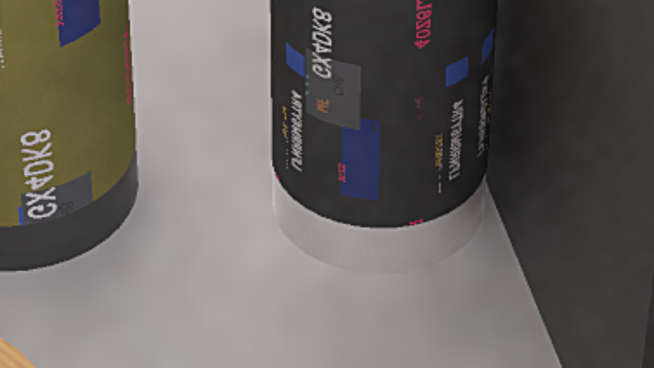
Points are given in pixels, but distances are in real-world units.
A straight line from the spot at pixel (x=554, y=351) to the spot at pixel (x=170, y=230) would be 4.0 inches long.
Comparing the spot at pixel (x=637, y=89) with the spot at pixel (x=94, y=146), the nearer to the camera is the spot at pixel (x=637, y=89).
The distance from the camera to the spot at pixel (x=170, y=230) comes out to 25.3 inches.
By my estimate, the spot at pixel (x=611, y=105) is 21.1 inches from the camera.
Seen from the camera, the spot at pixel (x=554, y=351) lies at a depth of 24.1 inches.
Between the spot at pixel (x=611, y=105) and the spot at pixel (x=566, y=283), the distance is 2.7 inches.
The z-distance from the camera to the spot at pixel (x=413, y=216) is 24.4 inches.
